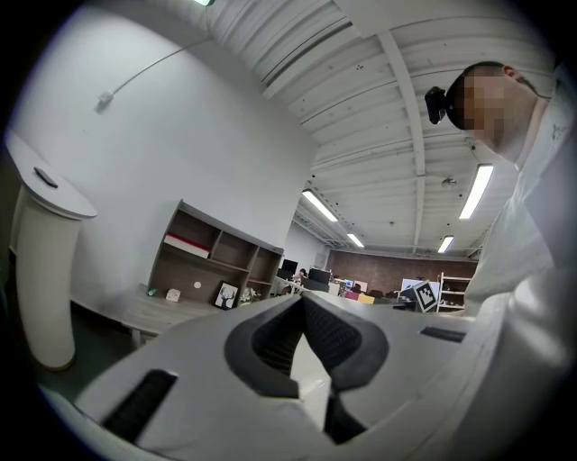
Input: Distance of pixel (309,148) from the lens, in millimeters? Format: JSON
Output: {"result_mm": 1621}
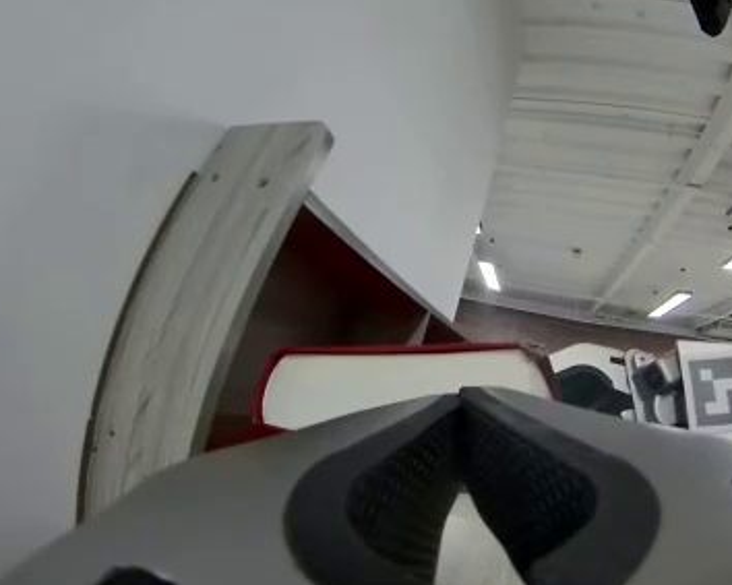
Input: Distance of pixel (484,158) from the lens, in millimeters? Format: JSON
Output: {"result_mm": 1014}
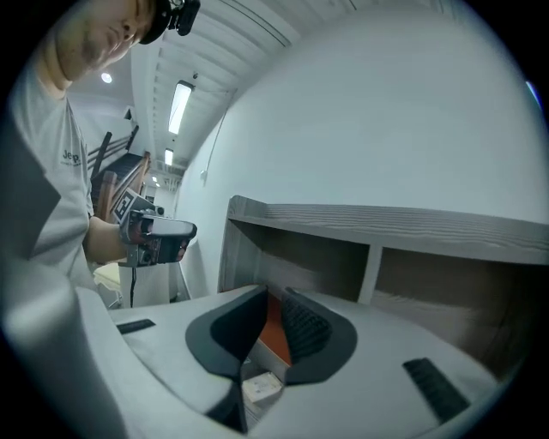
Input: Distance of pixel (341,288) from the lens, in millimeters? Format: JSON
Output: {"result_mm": 218}
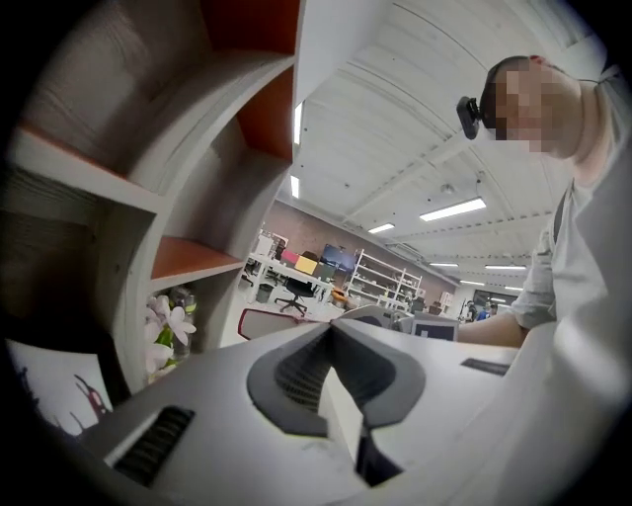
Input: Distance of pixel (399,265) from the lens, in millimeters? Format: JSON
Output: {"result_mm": 4849}
